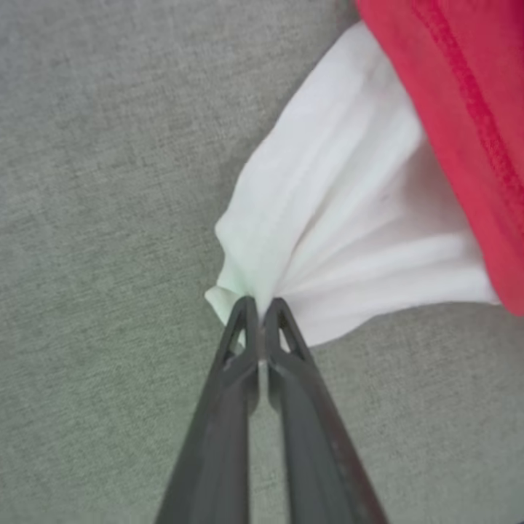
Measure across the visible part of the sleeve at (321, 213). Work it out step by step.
True span: about 7.3 cm
Endpoints: (224, 260), (436, 159)
Span in the image = sqrt((436 - 224)^2 + (260 - 159)^2) = 235 px
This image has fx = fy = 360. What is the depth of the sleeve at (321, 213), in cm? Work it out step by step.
Depth = focal length * true span / span in the image = 360 * 7.3 / 235 = 11.2 cm
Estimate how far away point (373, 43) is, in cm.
11.2
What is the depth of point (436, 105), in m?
0.11
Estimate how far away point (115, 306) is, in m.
0.12
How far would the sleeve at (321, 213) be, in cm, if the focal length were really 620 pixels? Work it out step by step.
Depth = focal length * true span / span in the image = 620 * 7.3 / 235 = 19.3 cm
